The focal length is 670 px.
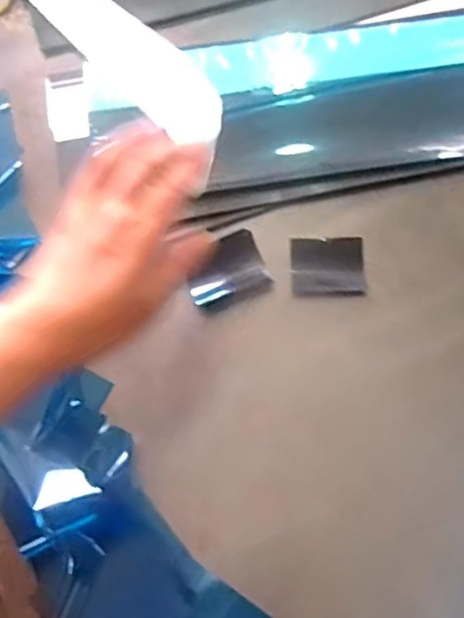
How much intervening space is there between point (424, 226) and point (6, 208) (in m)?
0.354

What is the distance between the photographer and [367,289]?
53.9 cm

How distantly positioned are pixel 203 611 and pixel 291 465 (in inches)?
4.54

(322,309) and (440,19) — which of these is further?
(440,19)

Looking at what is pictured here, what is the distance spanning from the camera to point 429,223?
551 millimetres

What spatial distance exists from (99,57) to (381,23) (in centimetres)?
27.4

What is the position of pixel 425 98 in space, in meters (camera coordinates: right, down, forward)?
(0.177, -0.194, 0.601)

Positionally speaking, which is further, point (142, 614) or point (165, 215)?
point (142, 614)

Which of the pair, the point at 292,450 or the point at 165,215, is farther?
the point at 292,450

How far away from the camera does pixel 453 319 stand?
526 mm

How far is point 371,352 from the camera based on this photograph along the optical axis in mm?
528

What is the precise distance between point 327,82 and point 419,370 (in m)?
0.280

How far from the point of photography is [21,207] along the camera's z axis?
0.572 meters

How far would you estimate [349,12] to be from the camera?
25.04 inches

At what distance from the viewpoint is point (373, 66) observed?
0.618 meters

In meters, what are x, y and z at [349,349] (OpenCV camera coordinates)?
(0.092, 0.031, 0.530)

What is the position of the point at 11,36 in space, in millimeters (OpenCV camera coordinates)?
(-217, -269, 642)

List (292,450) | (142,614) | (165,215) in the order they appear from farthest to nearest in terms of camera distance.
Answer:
(292,450), (142,614), (165,215)

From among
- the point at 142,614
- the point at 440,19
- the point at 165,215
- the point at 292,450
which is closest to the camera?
the point at 165,215

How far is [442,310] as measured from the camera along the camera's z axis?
0.529m

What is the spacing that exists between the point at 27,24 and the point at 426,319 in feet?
1.553

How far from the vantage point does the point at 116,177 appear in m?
0.396

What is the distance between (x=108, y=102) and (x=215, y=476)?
13.25 inches
